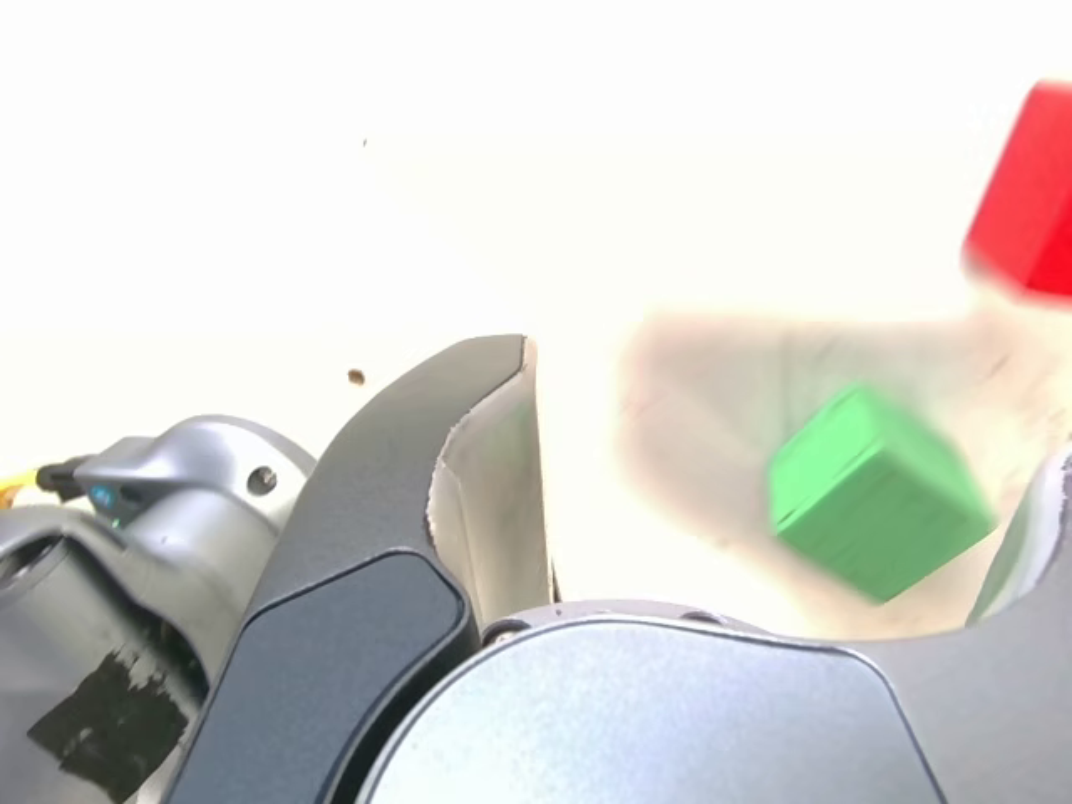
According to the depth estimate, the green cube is 17.3 centimetres from the camera.
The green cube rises 4.1 centimetres from the table.
